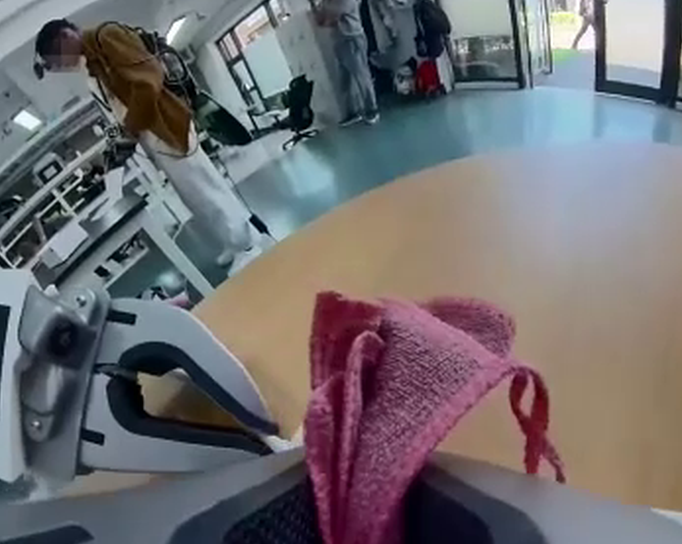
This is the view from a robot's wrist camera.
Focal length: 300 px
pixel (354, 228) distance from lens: 30.4 cm
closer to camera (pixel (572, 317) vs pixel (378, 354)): pixel (378, 354)
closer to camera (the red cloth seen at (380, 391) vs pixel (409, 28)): the red cloth seen at (380, 391)
